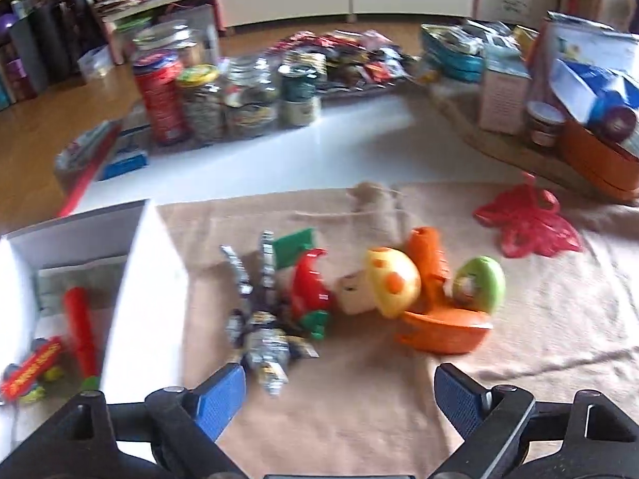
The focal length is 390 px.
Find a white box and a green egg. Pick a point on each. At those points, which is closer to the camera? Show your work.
White box: at (142, 360), depth ≈ 24.8 cm
Green egg: at (480, 280), depth ≈ 30.6 cm
Depths: 24.8 < 30.6
Closer: white box
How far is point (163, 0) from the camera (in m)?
1.533
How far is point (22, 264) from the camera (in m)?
0.318
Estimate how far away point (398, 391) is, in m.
0.309
